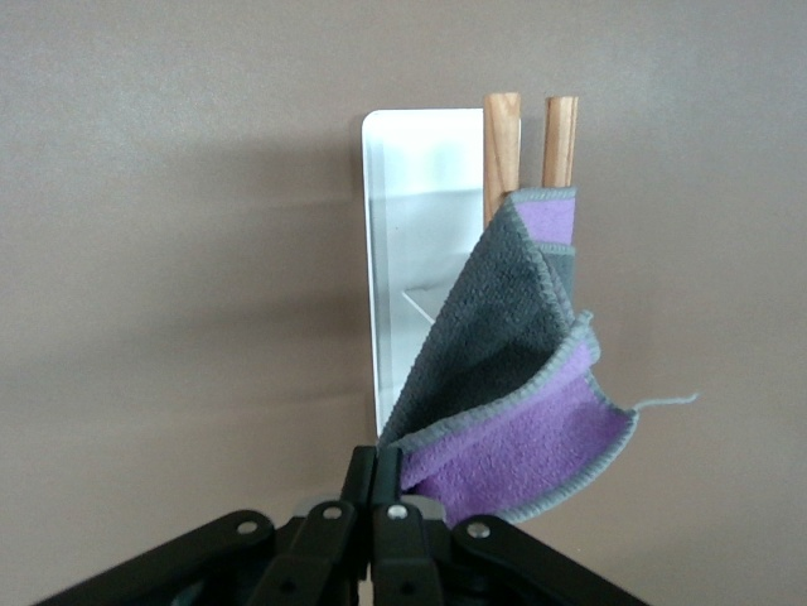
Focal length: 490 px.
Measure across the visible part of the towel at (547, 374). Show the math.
Physical span ≈ 8.1 cm
Edges: (438, 318), (636, 421)
Apparent span = √((636 − 438)² + (421 − 318)²) = 223 px
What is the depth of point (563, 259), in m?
0.204
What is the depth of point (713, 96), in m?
0.363
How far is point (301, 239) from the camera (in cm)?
31.5
